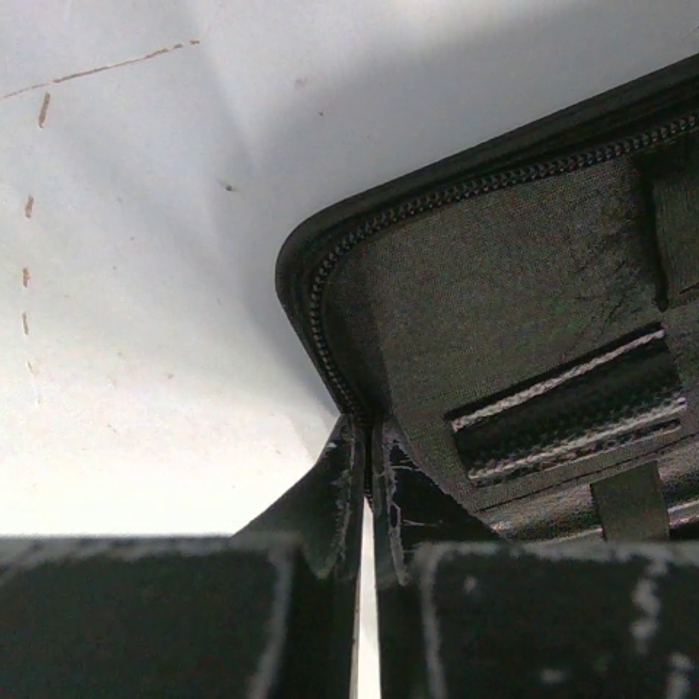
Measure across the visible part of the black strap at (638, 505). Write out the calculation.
True span ≈ 1.7 cm
Edges: (600, 515), (662, 499)
Span in pixels = √((662 - 600)² + (515 - 499)²) = 64 px
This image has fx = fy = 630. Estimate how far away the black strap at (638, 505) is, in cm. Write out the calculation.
Distance = focal length × true span / span in pixels = 630 × 1.7 / 64 = 16.7 cm
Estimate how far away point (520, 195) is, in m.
0.12
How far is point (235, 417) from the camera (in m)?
0.15
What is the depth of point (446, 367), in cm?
14.5
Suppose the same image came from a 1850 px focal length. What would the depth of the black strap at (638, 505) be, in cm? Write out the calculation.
Distance = focal length × true span / span in pixels = 1850 × 1.7 / 64 = 49.1 cm
